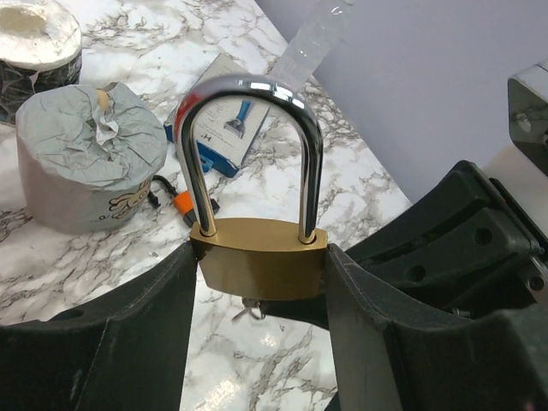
(1) Tell me the depth offset from the spot at column 353, row 289 to the spot at column 433, row 176. Measure in mm. Roughly is fine. Just the number.
Solution: 585
(2) What's the depth to the spot at column 125, row 367 in mm? Roughly is fine. Just the number.
Solution: 74
(3) What is the depth value of the spot at column 302, row 221 in mm? Roughly is fine. Just the number.
Solution: 127
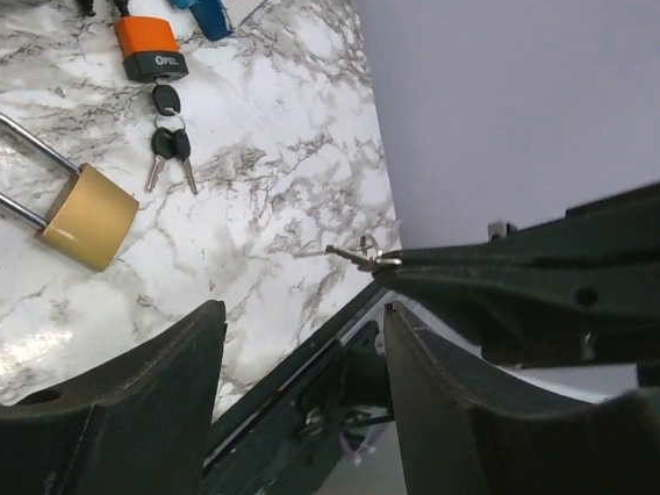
(4) What's the depth to the spot at column 644, row 300 in mm? Roughly is fine. Just the number.
Solution: 171
(5) What is the depth value of the spot at column 205, row 22 in mm? Roughly is fine. Just the number.
Solution: 391
